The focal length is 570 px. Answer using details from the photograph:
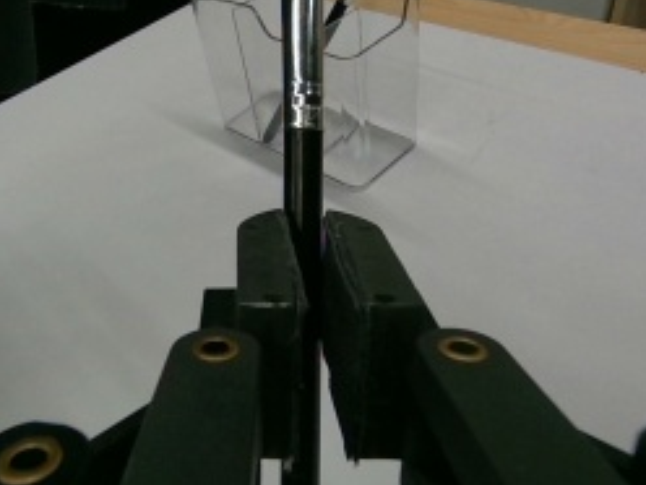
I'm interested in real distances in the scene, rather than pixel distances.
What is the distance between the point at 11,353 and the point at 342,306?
25.7cm

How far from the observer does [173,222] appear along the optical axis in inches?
13.14

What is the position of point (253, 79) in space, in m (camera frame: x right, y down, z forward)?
(-0.042, -0.099, 0.338)

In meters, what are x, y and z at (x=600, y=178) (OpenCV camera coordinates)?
(0.149, -0.035, 0.325)

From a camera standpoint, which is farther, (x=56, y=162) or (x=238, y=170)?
(x=56, y=162)

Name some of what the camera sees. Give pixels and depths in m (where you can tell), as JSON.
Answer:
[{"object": "clear holder", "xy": [352, 105]}, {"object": "brush", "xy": [300, 108], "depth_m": 0.088}]

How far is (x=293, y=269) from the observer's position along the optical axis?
0.08 metres

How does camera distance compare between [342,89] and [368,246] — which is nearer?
[368,246]

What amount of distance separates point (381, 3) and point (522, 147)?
0.395 ft

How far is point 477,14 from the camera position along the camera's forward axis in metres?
0.52

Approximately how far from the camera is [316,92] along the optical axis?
89 millimetres

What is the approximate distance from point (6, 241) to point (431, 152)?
0.891 ft

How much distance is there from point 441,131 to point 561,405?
18.9 centimetres

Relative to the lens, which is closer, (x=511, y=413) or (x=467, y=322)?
(x=511, y=413)

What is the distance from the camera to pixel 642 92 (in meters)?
0.38

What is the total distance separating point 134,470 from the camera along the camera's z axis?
0.05 meters

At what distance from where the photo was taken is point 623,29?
0.47 m

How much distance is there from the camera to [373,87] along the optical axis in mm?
303
